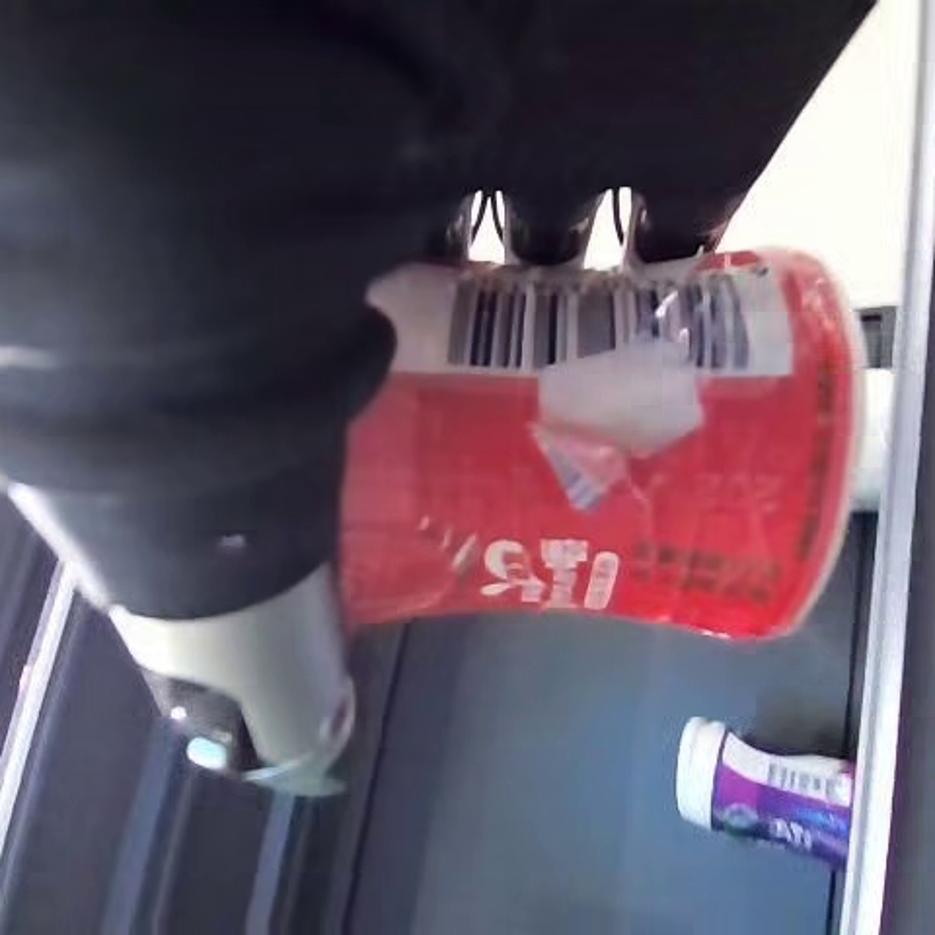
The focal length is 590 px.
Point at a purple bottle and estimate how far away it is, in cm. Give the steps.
Position in the image: (774, 791)
Endpoints: (752, 838), (777, 754)
Apparent size = sqrt((777 - 752)^2 + (838 - 754)^2) = 88 px
True size: about 4.4 cm
Distance from the camera = focal length * true size / apparent size = 590 * 4.4 / 88 = 29.5 cm
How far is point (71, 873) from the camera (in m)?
0.36
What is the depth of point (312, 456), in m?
0.06
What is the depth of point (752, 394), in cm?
8.6
